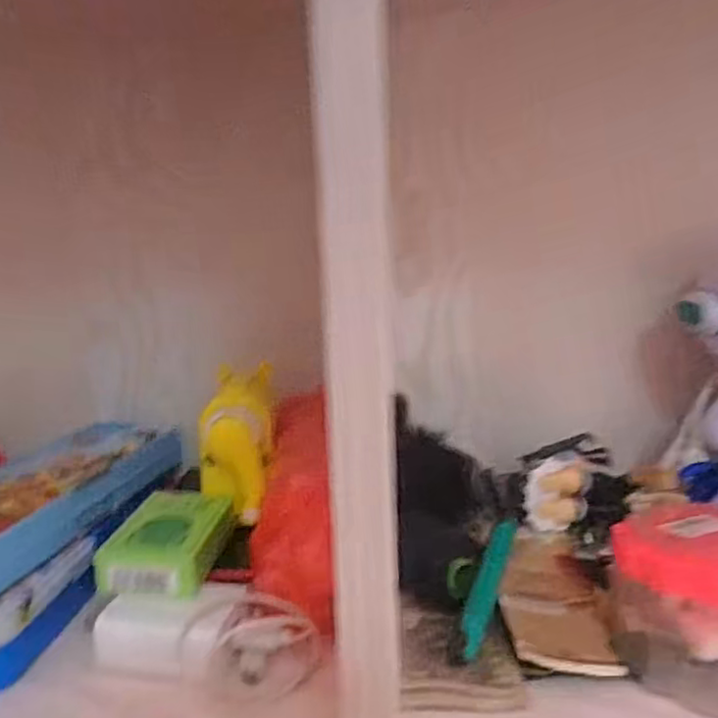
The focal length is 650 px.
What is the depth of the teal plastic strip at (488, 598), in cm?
30.4
